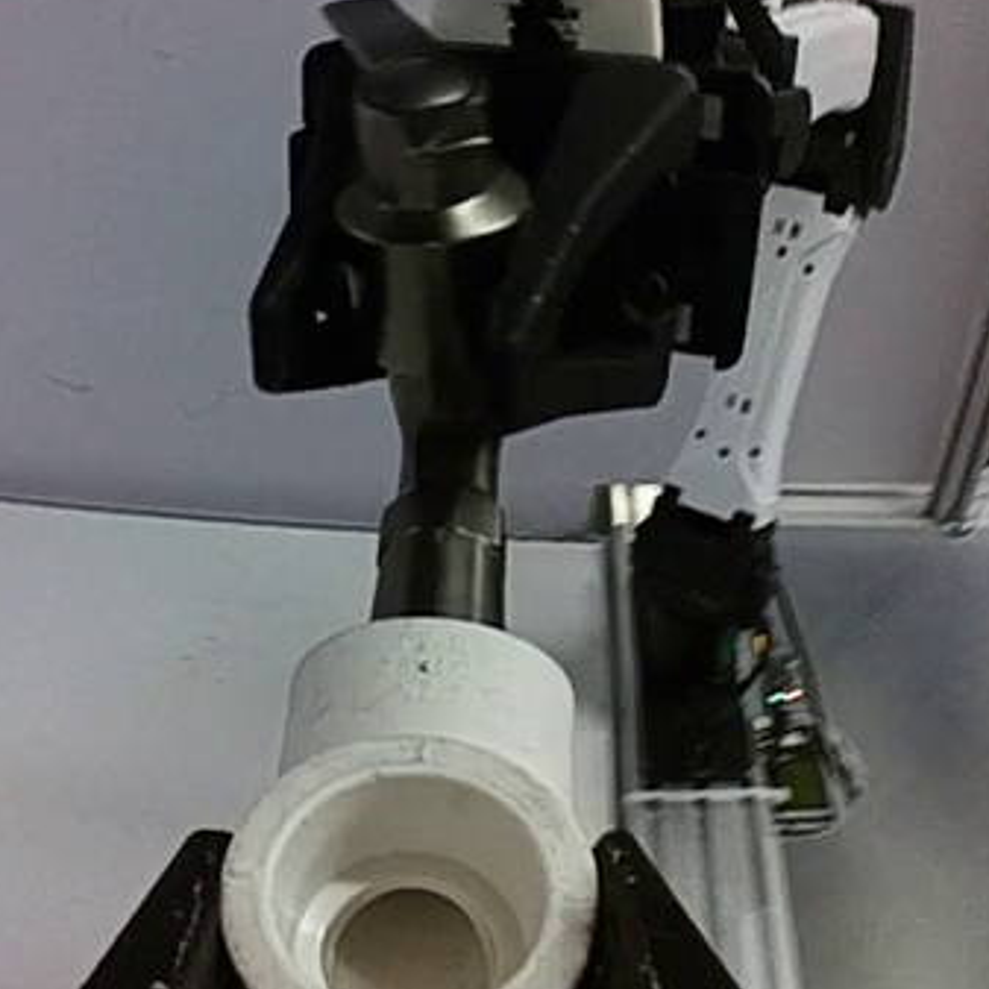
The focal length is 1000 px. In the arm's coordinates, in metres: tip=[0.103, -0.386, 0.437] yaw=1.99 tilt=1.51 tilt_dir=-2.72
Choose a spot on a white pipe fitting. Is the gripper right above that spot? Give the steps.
White pipe fitting: at (409, 878)
Where the gripper would land: (424, 867)
Offset right in the picture: about -0.001 m
Offset up in the picture: about -0.007 m
Picture right, in the arm's axes = (cos(yaw), sin(yaw)) = (cos(1.99), sin(1.99)) = (-0.407, 0.913)
Picture up, in the arm's axes = (-sin(yaw), cos(yaw)) = (-0.913, -0.407)
Move = offset right * picture right + offset up * picture up = -0.001 * (-0.407, 0.913) + (-0.007) * (-0.913, -0.407) = (0.007, 0.002) m
New position = tip + move = (0.103, -0.386) + (0.007, 0.002) = (0.110, -0.384) m
Distance to move = sqrt(0.007^2 + 0.002^2) = 0.007 m
Lined up (within 0.02 m)? 0.007 < 0.02, so yes
